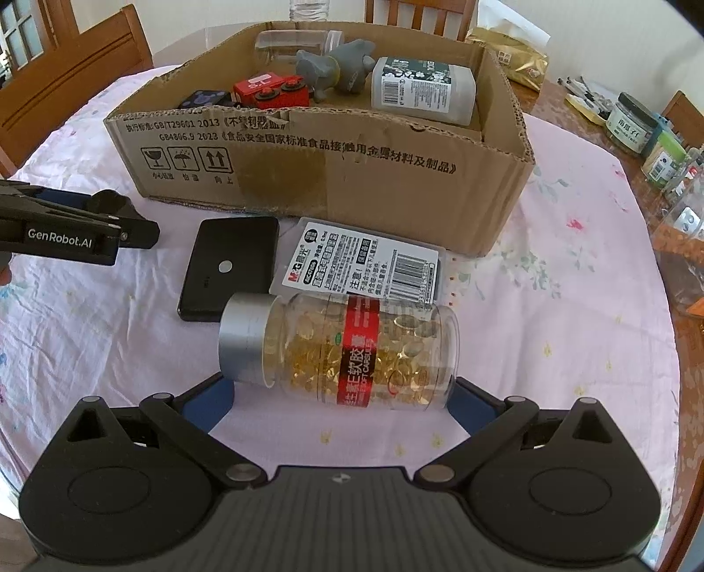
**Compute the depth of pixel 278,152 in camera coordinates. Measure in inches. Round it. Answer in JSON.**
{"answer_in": 6}

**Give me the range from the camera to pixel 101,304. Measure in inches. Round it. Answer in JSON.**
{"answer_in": 7}

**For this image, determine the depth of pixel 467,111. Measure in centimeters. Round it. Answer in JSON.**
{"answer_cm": 22}

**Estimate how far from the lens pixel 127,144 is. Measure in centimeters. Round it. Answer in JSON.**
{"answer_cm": 16}

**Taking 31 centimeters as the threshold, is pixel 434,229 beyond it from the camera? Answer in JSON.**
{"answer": false}

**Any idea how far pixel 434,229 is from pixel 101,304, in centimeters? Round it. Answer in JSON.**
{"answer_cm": 21}

